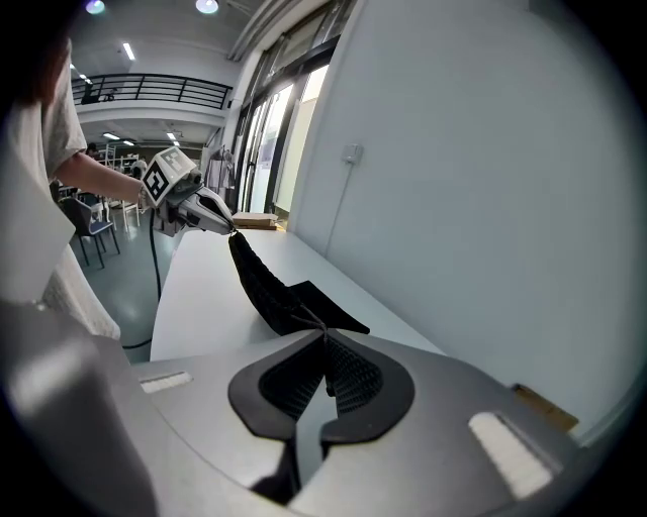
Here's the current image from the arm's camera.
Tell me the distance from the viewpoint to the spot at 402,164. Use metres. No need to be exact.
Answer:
0.49
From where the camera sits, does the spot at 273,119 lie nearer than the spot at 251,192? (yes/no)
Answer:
Yes.
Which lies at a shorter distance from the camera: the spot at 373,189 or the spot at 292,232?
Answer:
spot at 373,189
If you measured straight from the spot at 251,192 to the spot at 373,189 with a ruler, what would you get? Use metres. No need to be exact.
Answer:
2.39
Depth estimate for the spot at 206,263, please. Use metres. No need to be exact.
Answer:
0.44
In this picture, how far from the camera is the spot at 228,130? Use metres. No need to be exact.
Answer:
3.04
